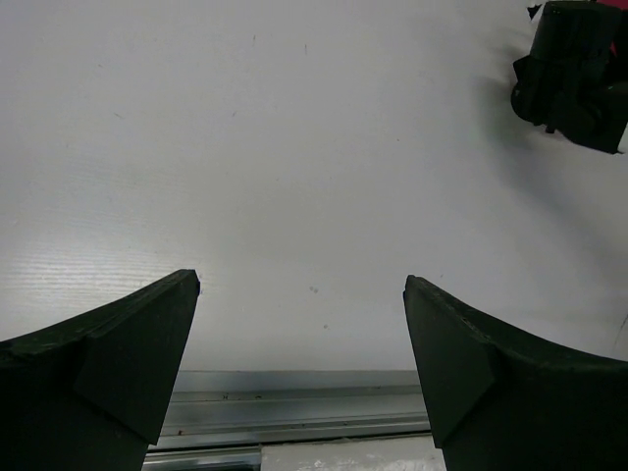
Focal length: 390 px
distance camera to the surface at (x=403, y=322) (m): 0.43
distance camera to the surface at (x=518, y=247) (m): 0.51
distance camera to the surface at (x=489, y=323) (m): 0.10
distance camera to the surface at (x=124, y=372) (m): 0.09
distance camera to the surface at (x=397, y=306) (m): 0.44
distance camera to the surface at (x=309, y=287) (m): 0.41
